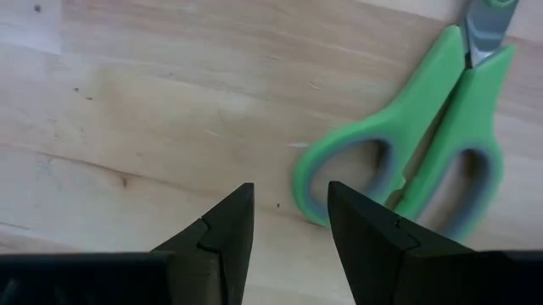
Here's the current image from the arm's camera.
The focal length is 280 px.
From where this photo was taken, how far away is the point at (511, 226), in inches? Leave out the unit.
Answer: 5.2
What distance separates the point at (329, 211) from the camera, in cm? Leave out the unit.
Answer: 10.5
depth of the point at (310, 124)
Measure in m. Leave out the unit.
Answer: 0.124
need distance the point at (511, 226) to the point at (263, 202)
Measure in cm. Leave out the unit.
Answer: 12.0
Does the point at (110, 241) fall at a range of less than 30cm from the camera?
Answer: Yes.
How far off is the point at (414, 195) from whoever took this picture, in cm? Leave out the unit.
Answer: 12.2
